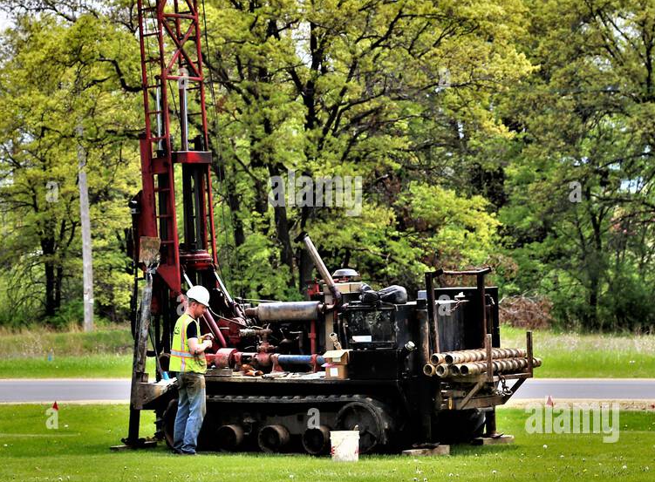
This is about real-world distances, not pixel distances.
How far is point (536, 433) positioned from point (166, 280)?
5.90 m

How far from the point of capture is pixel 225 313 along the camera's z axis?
67.5 feet

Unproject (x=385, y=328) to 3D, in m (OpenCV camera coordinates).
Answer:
(0.75, 1.13, 17.84)

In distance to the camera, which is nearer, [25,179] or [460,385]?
[460,385]

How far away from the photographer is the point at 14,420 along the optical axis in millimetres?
24296

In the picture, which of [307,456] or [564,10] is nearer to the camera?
[307,456]

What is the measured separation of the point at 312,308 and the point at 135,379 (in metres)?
2.58

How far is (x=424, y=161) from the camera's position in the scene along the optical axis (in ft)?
138

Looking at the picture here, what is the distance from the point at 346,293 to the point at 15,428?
7.30m

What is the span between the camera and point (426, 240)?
38.2m

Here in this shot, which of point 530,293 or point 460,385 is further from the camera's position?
point 530,293

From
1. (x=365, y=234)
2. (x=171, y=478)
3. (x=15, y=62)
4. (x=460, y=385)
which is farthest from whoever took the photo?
(x=15, y=62)

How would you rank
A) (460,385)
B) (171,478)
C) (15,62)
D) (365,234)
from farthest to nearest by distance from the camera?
(15,62) > (365,234) > (460,385) > (171,478)

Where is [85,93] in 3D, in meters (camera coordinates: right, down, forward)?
(-6.67, -4.07, 38.01)

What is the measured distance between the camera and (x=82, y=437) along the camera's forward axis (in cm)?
2100

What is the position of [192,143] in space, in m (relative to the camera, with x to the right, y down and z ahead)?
(-2.15, -1.55, 21.93)

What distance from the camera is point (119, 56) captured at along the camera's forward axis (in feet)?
121

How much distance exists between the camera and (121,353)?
129ft

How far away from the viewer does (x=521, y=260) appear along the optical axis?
5135 cm

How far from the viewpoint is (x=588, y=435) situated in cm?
1967

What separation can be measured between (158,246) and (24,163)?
115 ft

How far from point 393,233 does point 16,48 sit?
800 inches

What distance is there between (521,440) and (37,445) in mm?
6798
